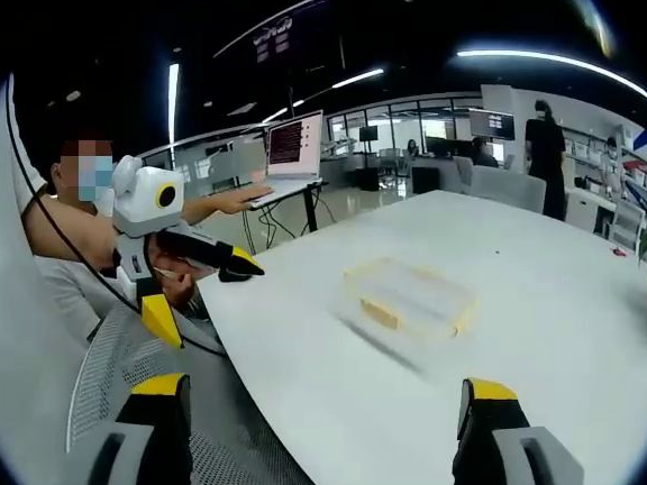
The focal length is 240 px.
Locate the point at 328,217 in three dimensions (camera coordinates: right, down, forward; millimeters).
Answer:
(74, -373, 3487)

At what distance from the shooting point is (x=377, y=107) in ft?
17.098

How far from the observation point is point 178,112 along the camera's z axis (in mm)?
3742

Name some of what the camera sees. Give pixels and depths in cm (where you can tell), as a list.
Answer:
- grey mesh chair (129, 348)
- container (408, 298): 37.0 cm
- laptop (289, 144): 83.9 cm

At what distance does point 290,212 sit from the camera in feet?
12.990

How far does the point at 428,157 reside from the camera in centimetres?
398.3

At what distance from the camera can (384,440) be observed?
0.167 m

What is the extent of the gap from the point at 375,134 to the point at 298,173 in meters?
4.461

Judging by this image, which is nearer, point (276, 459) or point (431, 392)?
point (276, 459)

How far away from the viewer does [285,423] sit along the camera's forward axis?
0.651 feet

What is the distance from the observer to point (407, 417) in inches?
7.35

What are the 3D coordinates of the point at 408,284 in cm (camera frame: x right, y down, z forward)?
(15.3, 7.4, 40.2)

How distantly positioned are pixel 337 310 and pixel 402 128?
5857mm

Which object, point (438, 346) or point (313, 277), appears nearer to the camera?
point (438, 346)

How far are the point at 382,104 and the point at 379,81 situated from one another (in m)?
0.690

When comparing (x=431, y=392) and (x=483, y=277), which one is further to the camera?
(x=483, y=277)

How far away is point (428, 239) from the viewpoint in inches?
23.05

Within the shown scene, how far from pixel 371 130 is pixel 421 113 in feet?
5.119
